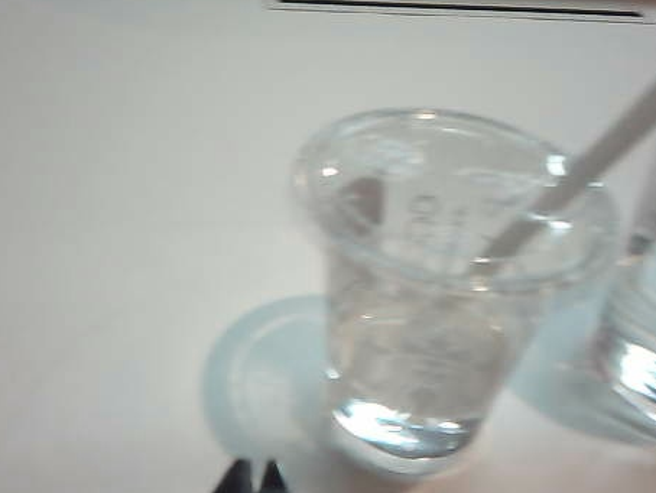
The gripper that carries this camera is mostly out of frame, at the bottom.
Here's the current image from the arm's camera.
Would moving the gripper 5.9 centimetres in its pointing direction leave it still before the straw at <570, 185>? yes
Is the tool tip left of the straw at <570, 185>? yes
